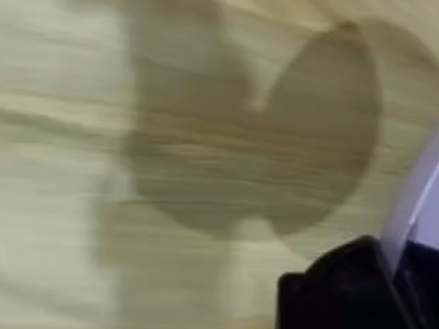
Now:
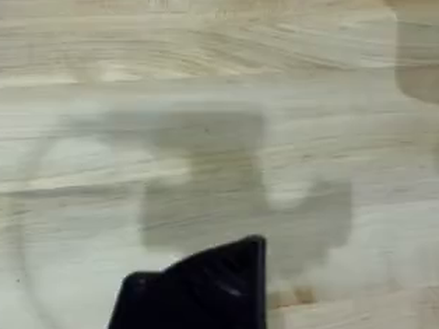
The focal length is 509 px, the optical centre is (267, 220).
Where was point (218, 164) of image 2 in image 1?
[262, 144]
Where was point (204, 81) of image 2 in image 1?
[279, 27]
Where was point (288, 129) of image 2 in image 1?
[358, 124]
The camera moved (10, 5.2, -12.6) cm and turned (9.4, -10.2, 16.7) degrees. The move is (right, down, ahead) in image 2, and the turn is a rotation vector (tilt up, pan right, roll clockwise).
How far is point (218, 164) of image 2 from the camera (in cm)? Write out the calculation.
Same point in image 1: (262, 144)
Lens distortion: small
Corrected for the turn = (262, 144) rotated by (-9.4, 10.2, -16.7) degrees = (342, 218)
Disparity in x = 342 - 218 = 124 px
Pixels from centre = 342 - 267 = 75 px
Depth = (focal length × move right - pixels from centre × move ahead) / disparity = (509 × 10 - 75 × (-12.6)) / 124 = (5090 - (-945)) / 124 = 6035 / 124 = 48.7 cm
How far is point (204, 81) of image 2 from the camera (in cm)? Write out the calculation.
Same point in image 1: (279, 27)
Lens distortion: small
Corrected for the turn = (279, 27) rotated by (-9.4, 10.2, -16.7) degrees = (324, 107)
Disparity in x = 324 - 204 = 120 px
Pixels from centre = 324 - 267 = 57 px
Depth = (focal length × move right - pixels from centre × move ahead) / disparity = (509 × 10 - 57 × (-12.6)) / 120 = (5090 - (-718.2)) / 120 = 5808.2 / 120 = 48.4 cm
